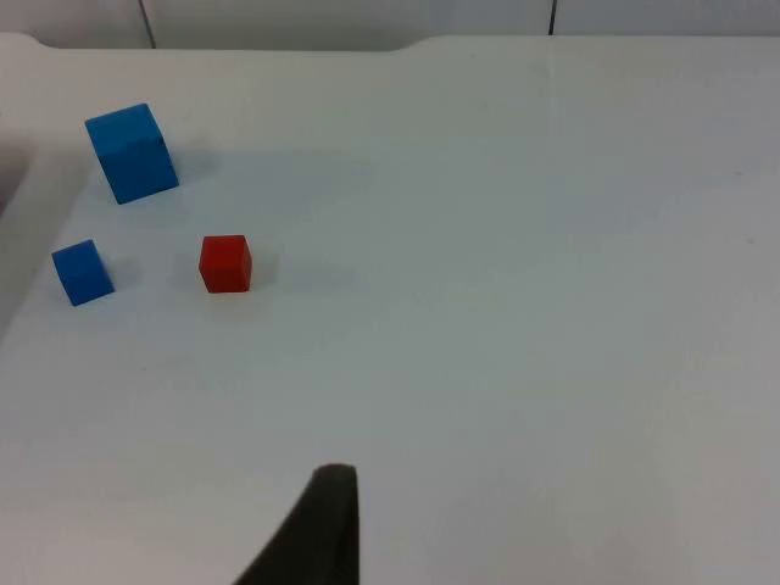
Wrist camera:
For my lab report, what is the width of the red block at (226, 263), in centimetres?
3.9 centimetres
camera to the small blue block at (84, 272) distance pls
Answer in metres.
0.507 metres
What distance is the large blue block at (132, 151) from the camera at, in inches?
22.1 inches
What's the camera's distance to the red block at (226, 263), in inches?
20.0 inches
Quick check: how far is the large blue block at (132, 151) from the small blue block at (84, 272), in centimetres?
10.9 centimetres
